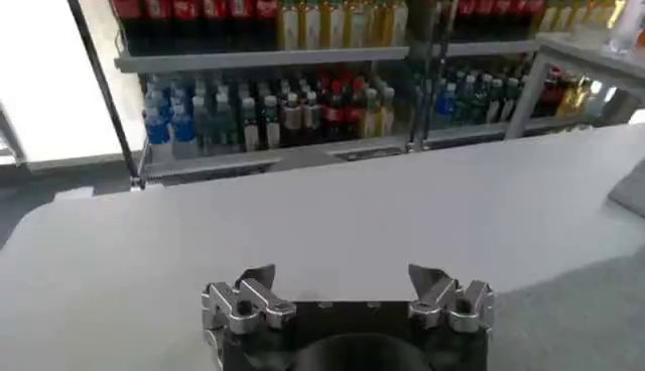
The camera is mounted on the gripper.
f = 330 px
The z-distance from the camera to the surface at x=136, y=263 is 26.6 cm.
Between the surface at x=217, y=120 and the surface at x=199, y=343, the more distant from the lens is the surface at x=217, y=120.
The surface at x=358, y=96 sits 114.7 cm from the camera.
